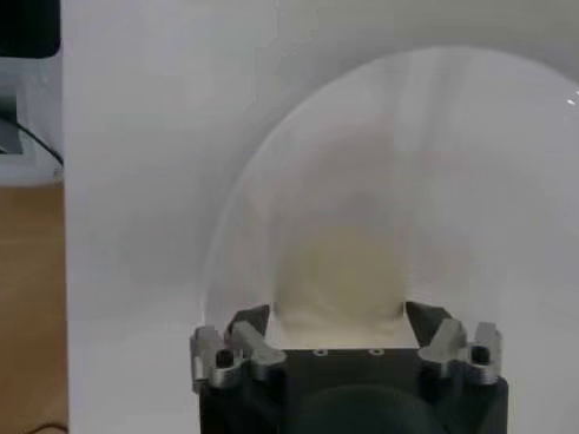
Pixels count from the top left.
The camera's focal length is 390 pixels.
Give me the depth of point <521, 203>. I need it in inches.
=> About 9.5 in from the camera.
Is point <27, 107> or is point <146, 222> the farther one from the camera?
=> Probably point <27, 107>.
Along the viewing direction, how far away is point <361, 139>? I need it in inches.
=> 9.0 in.
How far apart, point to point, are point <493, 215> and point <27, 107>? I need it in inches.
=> ~31.5 in
